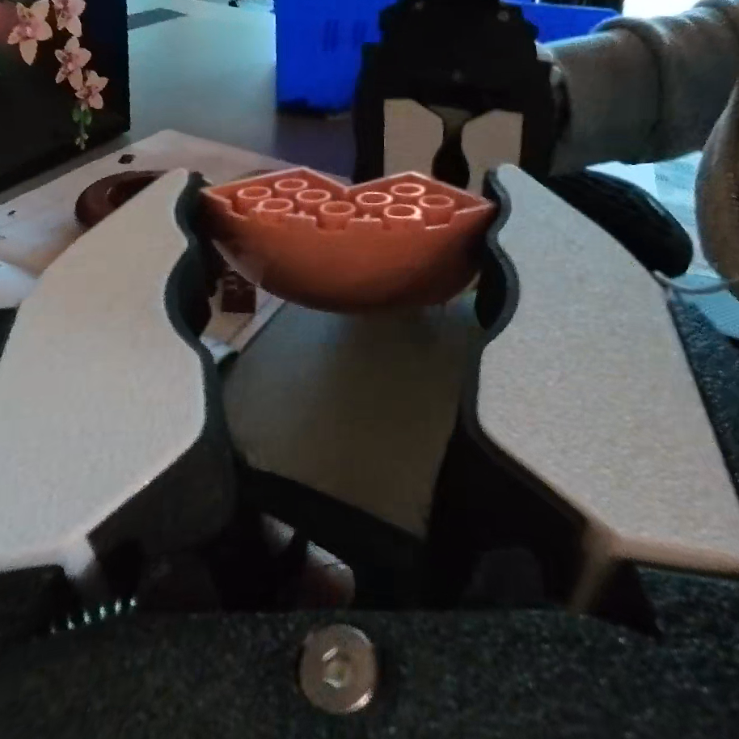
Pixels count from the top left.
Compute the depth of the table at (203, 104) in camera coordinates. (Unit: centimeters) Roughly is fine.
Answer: About 51 cm from the camera.
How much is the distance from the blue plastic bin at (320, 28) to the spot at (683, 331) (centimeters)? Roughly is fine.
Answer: Around 46 cm.
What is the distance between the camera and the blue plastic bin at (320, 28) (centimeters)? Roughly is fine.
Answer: That's 46 cm.
